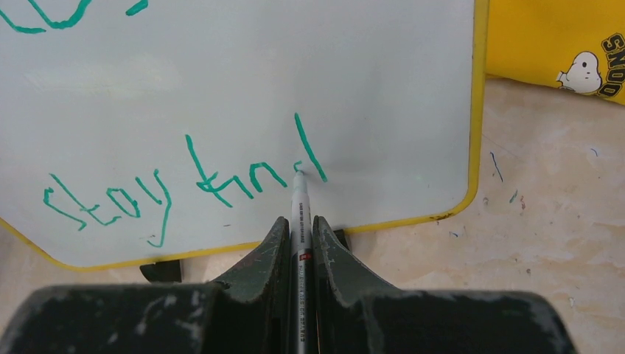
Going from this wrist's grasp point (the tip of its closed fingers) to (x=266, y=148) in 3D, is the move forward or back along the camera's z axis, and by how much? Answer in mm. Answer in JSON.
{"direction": "forward", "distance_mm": 41}

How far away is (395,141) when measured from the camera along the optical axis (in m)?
0.18

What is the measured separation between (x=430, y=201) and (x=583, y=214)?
0.379 ft

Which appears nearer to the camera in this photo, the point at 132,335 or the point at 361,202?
the point at 132,335

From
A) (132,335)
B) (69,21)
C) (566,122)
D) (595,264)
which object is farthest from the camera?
(566,122)

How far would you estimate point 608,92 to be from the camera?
0.22m

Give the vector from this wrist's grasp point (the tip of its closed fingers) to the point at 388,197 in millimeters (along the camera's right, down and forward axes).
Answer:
(53, -8, 60)

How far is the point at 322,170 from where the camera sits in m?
0.20

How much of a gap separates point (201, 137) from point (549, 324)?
18.4 cm

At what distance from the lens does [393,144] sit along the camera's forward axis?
0.18 m

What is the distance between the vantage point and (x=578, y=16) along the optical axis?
216 millimetres

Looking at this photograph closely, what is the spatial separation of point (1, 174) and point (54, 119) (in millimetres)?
74

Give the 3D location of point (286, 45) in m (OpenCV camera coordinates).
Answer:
(-0.013, -0.063, 0.151)

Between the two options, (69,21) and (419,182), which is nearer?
(69,21)

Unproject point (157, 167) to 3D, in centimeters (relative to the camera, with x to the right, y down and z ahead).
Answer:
(-10.0, -0.7, 20.5)

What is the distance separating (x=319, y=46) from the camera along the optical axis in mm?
151

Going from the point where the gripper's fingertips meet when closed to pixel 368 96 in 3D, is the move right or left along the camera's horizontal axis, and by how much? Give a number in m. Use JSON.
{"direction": "right", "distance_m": 0.032}

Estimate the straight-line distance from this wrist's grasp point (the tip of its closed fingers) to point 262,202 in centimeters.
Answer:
7.6

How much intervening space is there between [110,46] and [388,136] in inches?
5.92

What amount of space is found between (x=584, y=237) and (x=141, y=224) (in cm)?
32.0

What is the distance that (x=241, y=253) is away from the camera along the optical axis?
0.28 meters

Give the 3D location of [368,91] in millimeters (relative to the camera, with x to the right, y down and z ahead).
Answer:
(29, -45, 164)

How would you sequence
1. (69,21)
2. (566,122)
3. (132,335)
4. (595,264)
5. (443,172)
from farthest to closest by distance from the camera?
1. (566,122)
2. (595,264)
3. (443,172)
4. (69,21)
5. (132,335)

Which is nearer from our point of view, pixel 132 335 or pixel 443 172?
pixel 132 335

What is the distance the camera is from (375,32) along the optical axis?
145 millimetres

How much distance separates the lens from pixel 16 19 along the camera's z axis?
0.491 feet

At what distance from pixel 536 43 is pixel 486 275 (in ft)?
0.56
